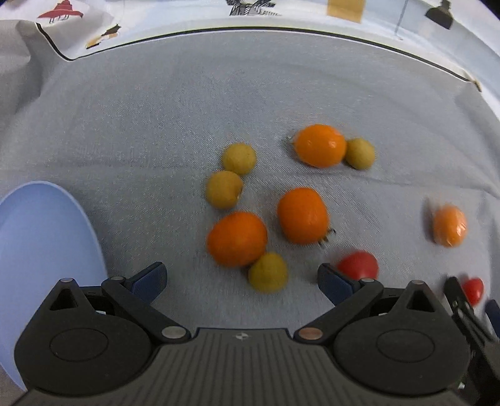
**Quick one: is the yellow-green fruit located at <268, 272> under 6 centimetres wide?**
Yes.

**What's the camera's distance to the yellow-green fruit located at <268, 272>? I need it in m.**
Looks like 0.140 metres.

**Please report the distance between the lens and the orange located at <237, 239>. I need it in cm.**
About 13.7 centimetres from the camera.

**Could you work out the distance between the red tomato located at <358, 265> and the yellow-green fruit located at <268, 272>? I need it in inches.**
Approximately 2.4 inches.

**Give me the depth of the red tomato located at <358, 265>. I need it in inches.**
5.5 inches from the camera.

